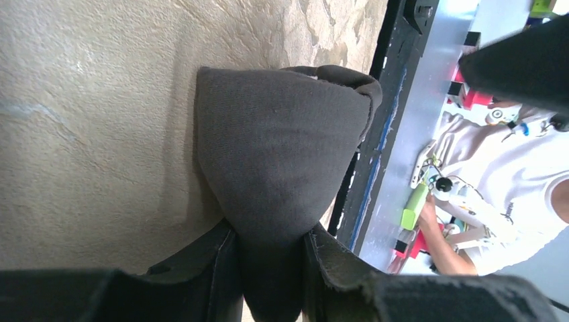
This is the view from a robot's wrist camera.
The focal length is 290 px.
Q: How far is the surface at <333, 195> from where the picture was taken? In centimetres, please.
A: 11.5cm
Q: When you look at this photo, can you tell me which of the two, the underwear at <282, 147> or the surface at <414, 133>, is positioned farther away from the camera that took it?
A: The surface at <414, 133>
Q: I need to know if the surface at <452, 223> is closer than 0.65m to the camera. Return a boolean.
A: False
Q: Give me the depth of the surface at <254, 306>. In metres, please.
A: 0.113m
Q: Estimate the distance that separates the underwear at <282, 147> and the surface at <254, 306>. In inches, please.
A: 2.5in
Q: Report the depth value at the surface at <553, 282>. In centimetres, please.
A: 197.0cm
